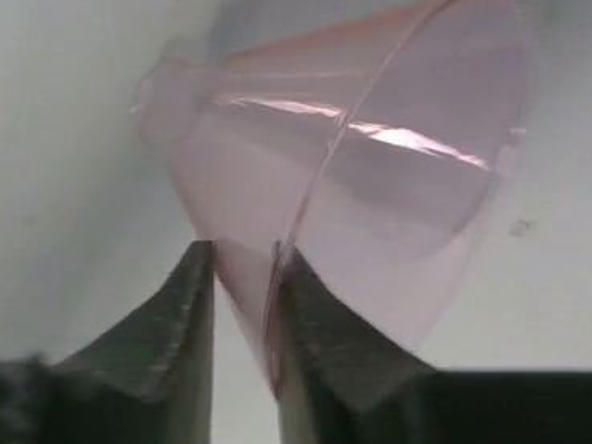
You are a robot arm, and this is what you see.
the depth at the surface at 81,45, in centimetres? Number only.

21.8

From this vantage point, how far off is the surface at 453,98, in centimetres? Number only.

20.4

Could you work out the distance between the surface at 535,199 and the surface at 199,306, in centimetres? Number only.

14.9

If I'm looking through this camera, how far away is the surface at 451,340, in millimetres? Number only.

245

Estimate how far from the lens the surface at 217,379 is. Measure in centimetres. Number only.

27.0

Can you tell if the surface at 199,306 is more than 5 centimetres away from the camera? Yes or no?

Yes

